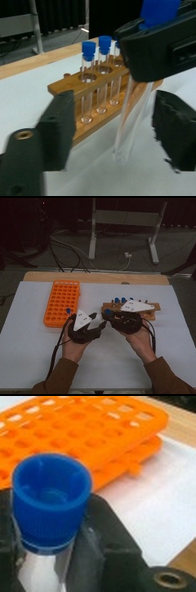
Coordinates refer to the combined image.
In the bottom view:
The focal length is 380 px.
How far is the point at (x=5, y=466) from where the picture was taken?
It's 309 mm away.

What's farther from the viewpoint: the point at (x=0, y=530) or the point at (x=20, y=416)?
That would be the point at (x=20, y=416).

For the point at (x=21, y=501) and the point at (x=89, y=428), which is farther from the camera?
The point at (x=89, y=428) is further away.

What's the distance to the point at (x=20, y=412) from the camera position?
Depth: 378 mm.

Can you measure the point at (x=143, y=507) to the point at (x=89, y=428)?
About 91 mm.

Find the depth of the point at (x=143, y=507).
It's 353 mm away.

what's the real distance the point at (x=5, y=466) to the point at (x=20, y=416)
Somewhere around 89 mm.

